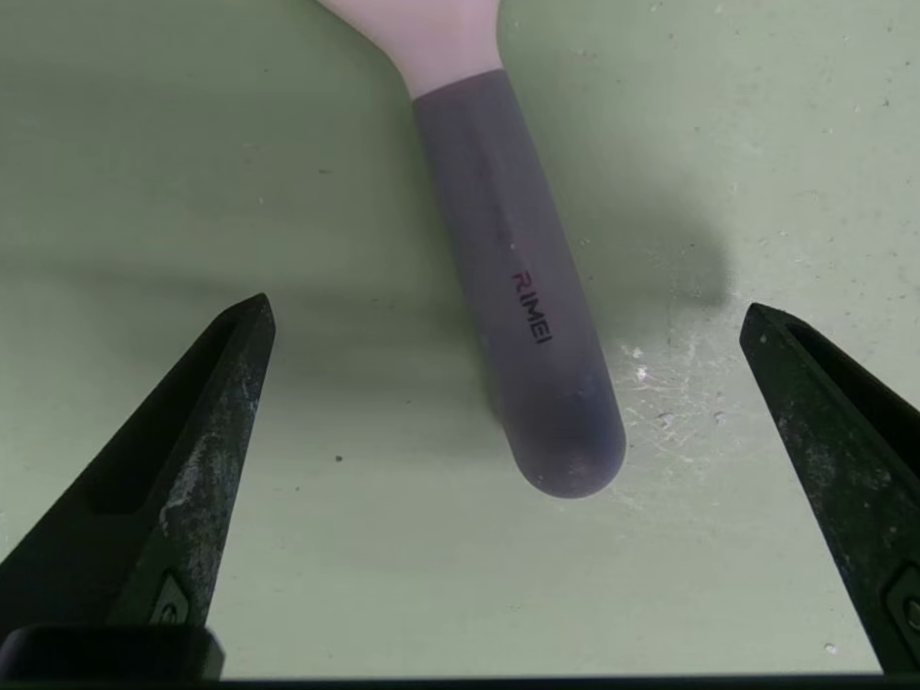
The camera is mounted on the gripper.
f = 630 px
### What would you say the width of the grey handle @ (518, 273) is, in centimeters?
2 cm

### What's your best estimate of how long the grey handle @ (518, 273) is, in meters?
0.08 m

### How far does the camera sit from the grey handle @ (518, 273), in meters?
0.11 m

